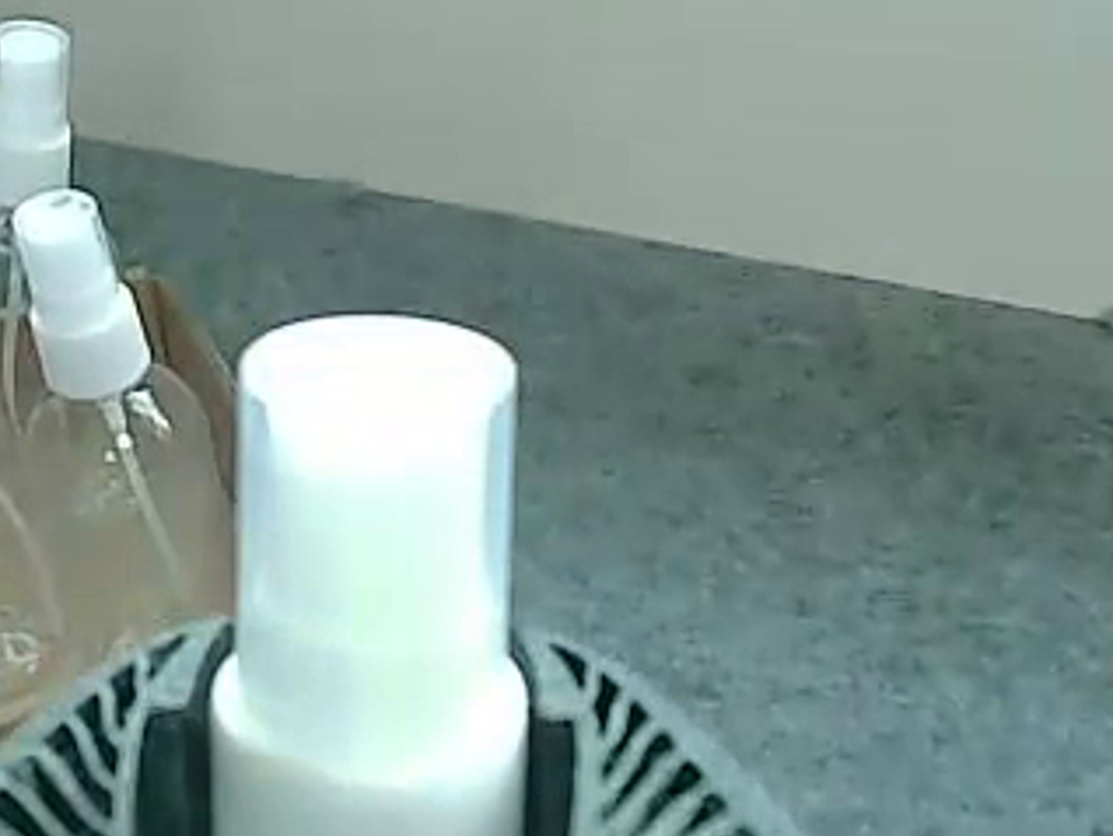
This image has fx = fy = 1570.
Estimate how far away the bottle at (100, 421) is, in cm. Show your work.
Actual size ≈ 3.9 cm
Endpoints: (23, 443), (191, 397)
Size in the image = √((191 − 23)² + (443 − 397)²) = 174 px
Depth = focal length × actual size ÷ size in the image = 1570 × 3.9 ÷ 174 = 35.2 cm
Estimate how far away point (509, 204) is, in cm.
56.5
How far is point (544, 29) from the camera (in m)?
0.517
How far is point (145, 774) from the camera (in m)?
0.111
